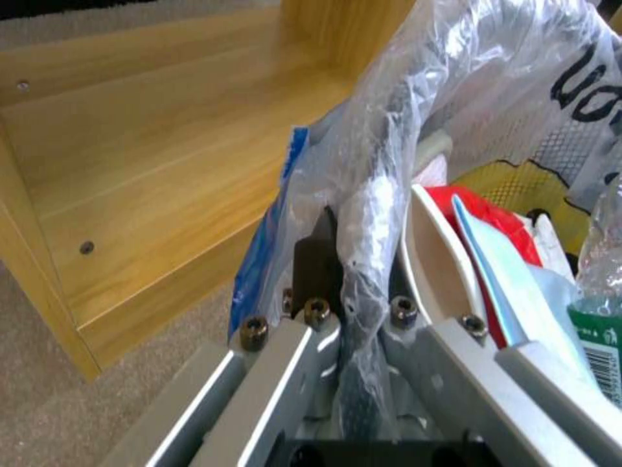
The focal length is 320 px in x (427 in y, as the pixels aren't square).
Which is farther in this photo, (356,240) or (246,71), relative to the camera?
(246,71)

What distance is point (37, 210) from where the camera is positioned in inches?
14.64

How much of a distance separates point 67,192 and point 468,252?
0.455 meters

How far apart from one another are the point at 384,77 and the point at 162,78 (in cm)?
53.2

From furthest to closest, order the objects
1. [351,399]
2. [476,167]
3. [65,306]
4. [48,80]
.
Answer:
[48,80]
[65,306]
[476,167]
[351,399]

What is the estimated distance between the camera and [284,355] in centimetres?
8.0

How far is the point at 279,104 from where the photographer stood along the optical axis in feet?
1.915

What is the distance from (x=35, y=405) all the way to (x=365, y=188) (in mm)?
447

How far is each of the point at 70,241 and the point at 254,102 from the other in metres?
0.329

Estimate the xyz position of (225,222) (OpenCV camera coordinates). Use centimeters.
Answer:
(-11.4, -1.3, 42.4)

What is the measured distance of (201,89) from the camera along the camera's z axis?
552mm

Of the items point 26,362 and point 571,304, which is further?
point 26,362

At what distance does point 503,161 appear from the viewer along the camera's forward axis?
0.602 ft

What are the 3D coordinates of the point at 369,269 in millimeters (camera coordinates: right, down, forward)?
(19, 8, 99)

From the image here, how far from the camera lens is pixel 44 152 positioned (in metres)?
0.414

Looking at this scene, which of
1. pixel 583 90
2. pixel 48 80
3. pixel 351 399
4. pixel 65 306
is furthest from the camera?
pixel 48 80

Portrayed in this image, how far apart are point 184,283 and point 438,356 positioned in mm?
379

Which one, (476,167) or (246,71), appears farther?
(246,71)

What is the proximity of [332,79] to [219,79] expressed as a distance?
0.239 m

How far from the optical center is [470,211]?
0.155m

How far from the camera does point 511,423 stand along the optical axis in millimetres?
62

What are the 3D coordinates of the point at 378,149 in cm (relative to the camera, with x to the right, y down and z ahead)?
(2.4, -2.3, 11.2)

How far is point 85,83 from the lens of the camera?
495 mm
